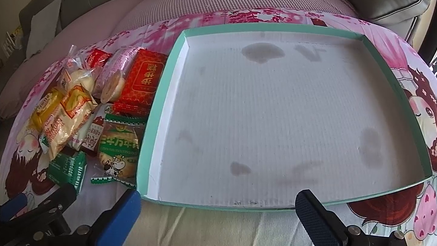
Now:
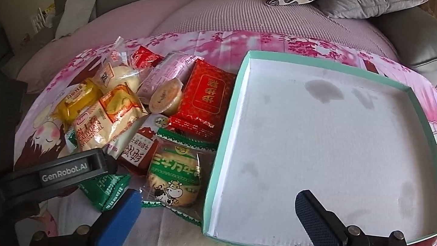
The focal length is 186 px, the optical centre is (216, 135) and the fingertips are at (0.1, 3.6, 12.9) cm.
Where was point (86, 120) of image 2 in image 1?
[52, 120]
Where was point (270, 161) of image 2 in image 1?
[203, 126]
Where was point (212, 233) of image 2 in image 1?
[154, 198]
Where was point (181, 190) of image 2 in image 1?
[124, 162]
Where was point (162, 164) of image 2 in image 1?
[107, 143]
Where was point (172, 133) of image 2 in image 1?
[117, 116]
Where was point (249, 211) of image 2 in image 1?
[186, 174]
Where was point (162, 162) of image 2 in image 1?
[107, 141]
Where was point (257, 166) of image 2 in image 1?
[191, 132]
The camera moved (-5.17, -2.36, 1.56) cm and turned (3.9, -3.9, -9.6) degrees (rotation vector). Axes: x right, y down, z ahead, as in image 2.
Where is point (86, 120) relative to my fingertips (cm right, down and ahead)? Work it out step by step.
Match in image 1: (52, 120)
Lens distortion: too large to triangulate
Depth by eye ≈ 17.2 cm
Right of the camera ≈ -14.6 cm
Down from the camera ≈ -1.8 cm
From the fingertips = (right, down, depth) - fingertips = (-14.6, -1.8, 17.2) - (0.1, 3.6, 12.9) = (-14.7, -5.4, 4.3) cm
Would the fingertips close on that exact spot? no
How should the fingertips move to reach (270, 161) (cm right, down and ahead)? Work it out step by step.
Match in image 1: (203, 126)
Lens distortion: small
Without the rotation = (203, 126) rotated by (-3.9, 3.9, 9.6) degrees = (216, 138)
Disparity in x = 216 - 270 = -54 px
Pixels from centre = 216 - 216 = 0 px
Depth = (focal length * move right - pixels from centre * move ahead) / disparity = (186 * (-5.17) - 0 * 1.56) / (-54) = (-961.62 - 0) / (-54) = -961.62 / (-54) = 17.8 cm
Right of the camera ≈ 5.3 cm
Down from the camera ≈ 2.6 cm
From the fingertips = (right, down, depth) - fingertips = (5.3, 2.6, 17.8) - (0.1, 3.6, 12.9) = (5.2, -1.0, 4.9) cm
Would the fingertips close on that exact spot? no
